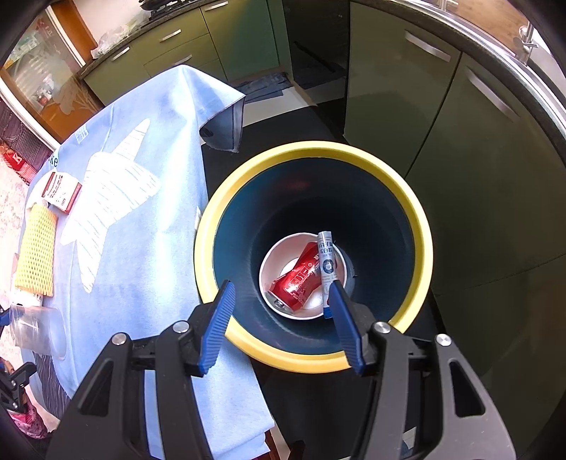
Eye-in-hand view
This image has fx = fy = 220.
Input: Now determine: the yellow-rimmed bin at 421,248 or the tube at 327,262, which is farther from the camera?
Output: the tube
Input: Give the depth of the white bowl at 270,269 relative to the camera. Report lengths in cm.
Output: 33.3 cm
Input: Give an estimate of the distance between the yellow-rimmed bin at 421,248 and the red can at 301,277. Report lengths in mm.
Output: 176 mm
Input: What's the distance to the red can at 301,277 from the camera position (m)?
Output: 0.307 m
